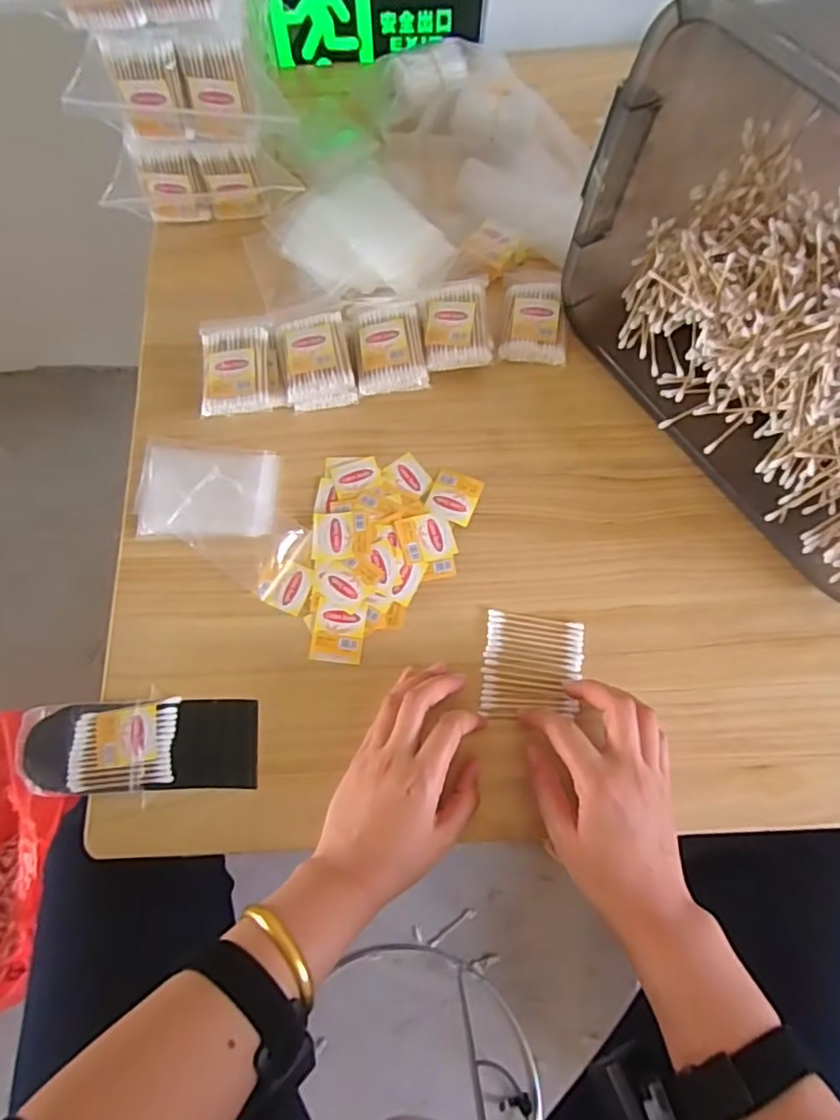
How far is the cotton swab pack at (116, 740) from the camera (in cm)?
45.1
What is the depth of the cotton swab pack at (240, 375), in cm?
52.2
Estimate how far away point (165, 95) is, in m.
0.484
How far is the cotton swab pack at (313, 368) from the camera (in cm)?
52.3
